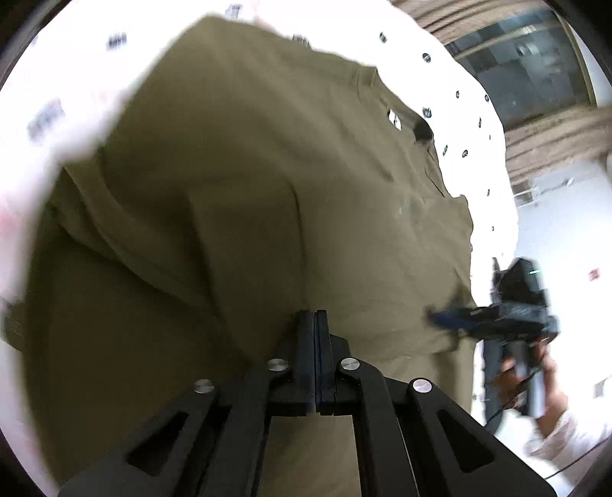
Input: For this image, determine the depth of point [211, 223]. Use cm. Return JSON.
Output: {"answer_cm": 11.2}
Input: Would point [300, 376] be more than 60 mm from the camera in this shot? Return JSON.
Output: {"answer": true}
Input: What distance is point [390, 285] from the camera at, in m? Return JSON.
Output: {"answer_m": 0.183}
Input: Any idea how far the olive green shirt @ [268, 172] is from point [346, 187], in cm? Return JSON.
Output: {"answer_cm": 6.4}
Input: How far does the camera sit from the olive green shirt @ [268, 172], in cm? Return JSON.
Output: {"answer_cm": 13.5}
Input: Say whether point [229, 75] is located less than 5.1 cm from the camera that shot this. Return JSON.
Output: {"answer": false}
